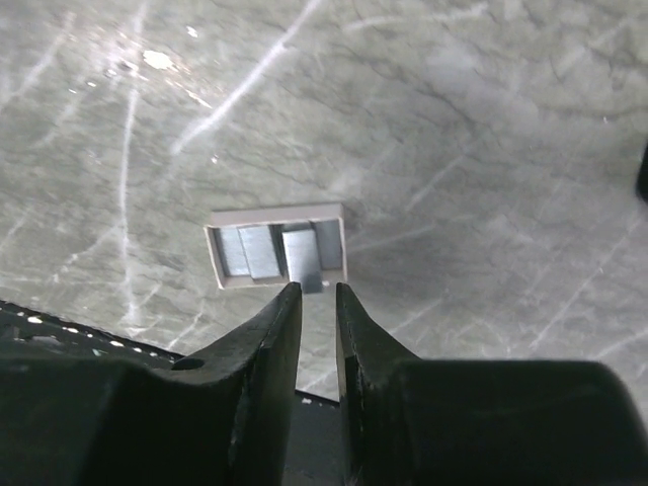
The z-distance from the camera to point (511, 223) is 0.168 m.
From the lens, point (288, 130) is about 0.147 m away.
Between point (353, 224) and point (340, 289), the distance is 0.041 m.
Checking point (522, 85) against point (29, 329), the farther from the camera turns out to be point (29, 329).
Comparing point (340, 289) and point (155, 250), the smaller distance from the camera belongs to point (340, 289).
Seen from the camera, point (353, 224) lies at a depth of 0.167 m.
